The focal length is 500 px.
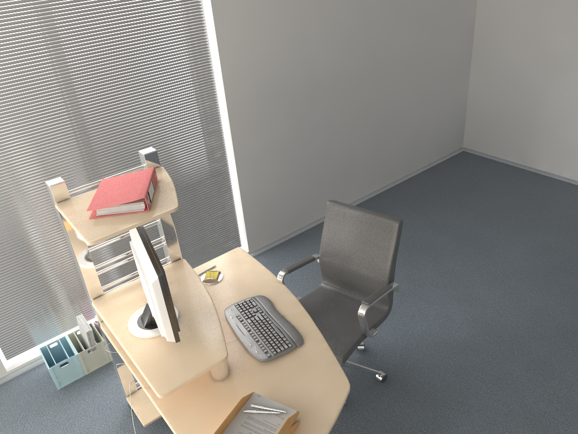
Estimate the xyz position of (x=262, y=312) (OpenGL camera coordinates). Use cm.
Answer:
(-14, -50, -265)

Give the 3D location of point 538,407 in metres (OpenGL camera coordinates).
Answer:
(1.43, -1.09, -2.87)

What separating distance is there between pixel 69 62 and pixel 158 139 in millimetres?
769

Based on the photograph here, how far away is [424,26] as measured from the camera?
4780mm

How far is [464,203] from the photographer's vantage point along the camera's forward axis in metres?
4.89

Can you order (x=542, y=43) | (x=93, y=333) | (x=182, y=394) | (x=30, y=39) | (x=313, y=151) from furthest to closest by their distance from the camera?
(x=542, y=43) → (x=313, y=151) → (x=93, y=333) → (x=30, y=39) → (x=182, y=394)

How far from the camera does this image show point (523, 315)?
352 cm

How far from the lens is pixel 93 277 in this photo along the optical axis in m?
2.60

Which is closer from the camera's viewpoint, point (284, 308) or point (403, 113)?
point (284, 308)

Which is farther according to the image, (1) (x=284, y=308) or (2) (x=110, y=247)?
(2) (x=110, y=247)

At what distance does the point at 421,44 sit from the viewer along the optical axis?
4.84 metres

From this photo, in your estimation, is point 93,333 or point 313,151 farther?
point 313,151

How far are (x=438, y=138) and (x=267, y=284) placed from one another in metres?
3.48

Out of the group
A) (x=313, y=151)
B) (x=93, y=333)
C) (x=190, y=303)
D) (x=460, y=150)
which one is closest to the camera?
(x=190, y=303)

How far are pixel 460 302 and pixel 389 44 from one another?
7.85ft

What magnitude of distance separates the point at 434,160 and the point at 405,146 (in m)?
0.62

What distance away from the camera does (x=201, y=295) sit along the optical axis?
259cm

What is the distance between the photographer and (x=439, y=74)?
17.0 ft

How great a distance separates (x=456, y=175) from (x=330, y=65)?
2.06m

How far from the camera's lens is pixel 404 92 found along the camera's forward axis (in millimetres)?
4950

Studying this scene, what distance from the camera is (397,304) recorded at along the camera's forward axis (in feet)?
12.2

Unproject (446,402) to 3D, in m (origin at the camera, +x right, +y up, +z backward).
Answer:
(0.93, -1.09, -2.95)

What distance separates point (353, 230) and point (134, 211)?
1.29m
